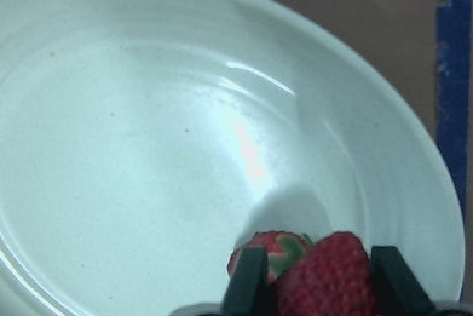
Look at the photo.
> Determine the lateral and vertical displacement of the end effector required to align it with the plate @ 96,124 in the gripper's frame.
It's 7.3cm left and 3.8cm up.
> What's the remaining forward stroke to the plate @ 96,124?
That'd be 3.6cm.
